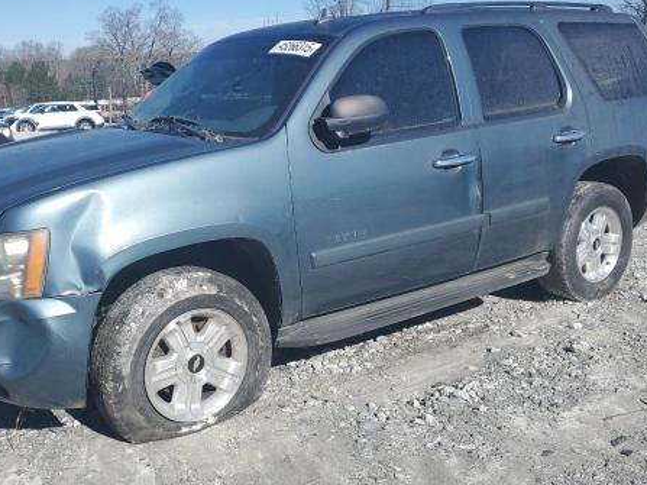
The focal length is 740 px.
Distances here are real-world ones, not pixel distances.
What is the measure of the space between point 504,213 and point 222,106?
68.9 inches

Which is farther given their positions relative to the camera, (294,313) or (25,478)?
(294,313)

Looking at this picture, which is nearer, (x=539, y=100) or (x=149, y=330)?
(x=149, y=330)

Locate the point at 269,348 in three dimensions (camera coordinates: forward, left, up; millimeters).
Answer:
(3587, 260, -512)

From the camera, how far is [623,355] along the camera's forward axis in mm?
4346

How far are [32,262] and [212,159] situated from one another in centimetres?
90

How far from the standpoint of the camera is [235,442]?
3.36 meters

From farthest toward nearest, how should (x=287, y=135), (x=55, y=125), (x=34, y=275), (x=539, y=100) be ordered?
1. (x=55, y=125)
2. (x=539, y=100)
3. (x=287, y=135)
4. (x=34, y=275)

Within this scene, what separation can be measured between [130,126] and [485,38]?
215cm

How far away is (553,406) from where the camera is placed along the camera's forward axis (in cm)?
371

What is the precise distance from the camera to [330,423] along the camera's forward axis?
11.6ft

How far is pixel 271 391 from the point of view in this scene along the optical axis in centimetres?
389

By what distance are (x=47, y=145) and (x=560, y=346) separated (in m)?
3.13

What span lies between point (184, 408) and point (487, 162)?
216 cm

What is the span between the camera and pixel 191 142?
3.53m

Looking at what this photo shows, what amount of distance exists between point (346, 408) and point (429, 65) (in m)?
1.93

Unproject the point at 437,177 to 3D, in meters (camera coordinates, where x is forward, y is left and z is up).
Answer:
(4.03, -0.61, 0.35)

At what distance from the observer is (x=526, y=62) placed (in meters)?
4.65

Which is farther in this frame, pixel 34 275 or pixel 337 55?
pixel 337 55

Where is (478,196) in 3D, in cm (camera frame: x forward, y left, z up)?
(423, -87, 26)

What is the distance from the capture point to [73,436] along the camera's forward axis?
3.40m

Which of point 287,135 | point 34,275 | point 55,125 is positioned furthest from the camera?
point 55,125

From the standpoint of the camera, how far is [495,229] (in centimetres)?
438
